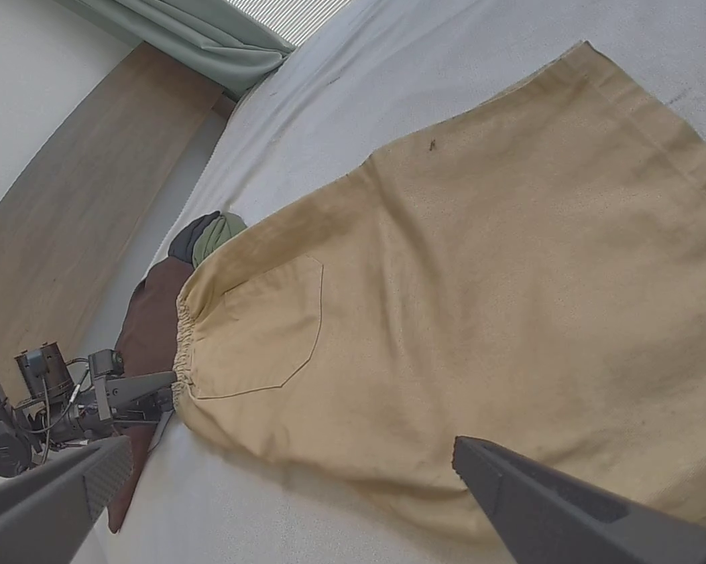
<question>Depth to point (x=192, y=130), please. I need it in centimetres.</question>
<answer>about 112 cm</answer>
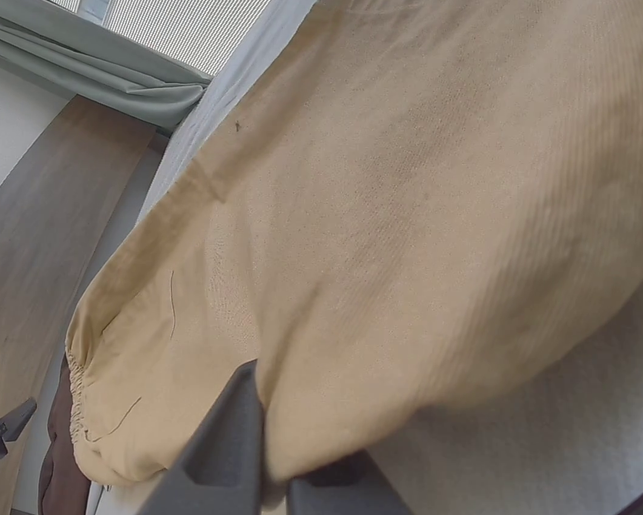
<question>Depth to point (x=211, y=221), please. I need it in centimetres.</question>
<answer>about 21 cm</answer>
